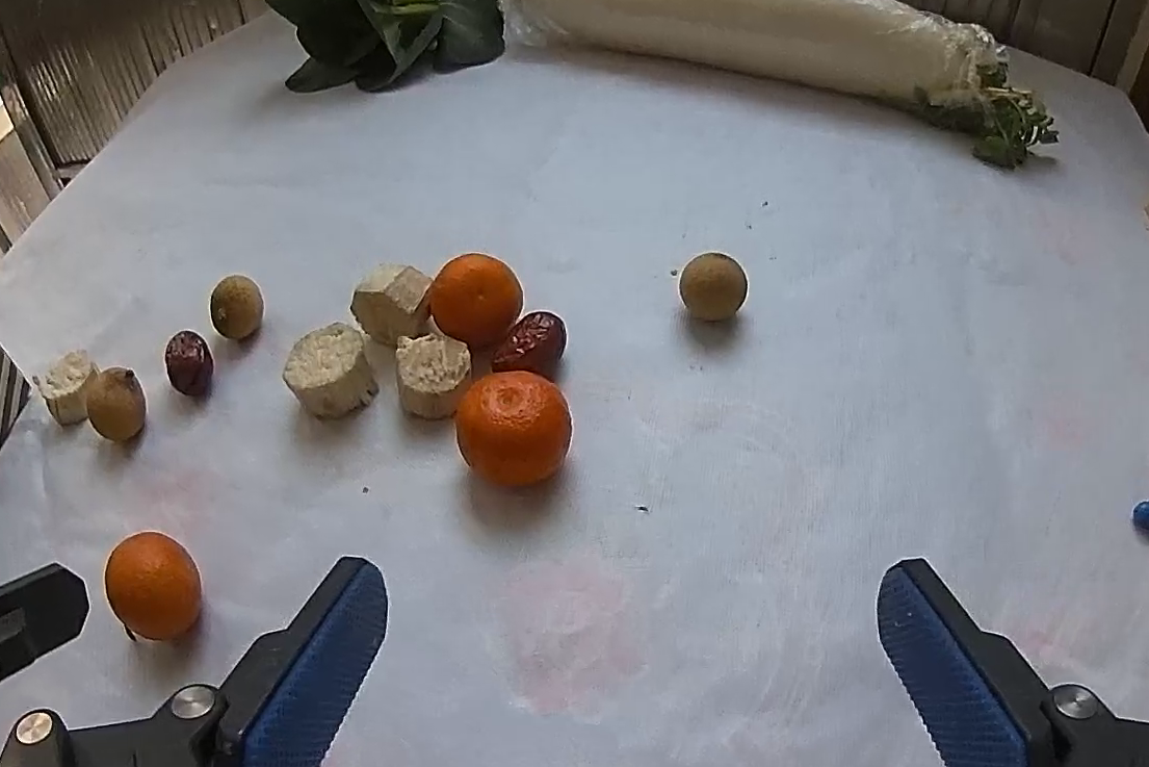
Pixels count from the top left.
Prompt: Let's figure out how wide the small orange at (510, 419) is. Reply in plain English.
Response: A gripper closing on the small orange at (510, 419) needs an opening of about 1.3 inches.

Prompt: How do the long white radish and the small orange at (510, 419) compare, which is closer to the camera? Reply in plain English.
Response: Of the long white radish and the small orange at (510, 419), the lower depth value goes to the small orange.

